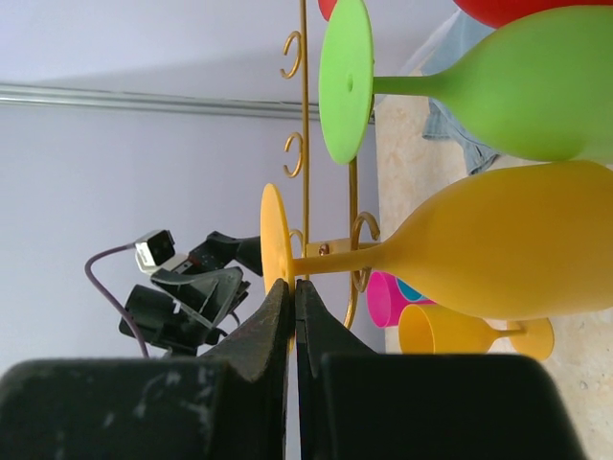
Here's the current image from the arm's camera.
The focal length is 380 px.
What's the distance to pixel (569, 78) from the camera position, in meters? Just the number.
0.169

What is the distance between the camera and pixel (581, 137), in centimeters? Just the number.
18.1

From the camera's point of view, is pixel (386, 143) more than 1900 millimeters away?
No.

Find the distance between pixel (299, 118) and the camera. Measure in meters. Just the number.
0.967

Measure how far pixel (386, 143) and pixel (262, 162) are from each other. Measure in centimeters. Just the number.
30.6

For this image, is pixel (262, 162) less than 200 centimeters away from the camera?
Yes.

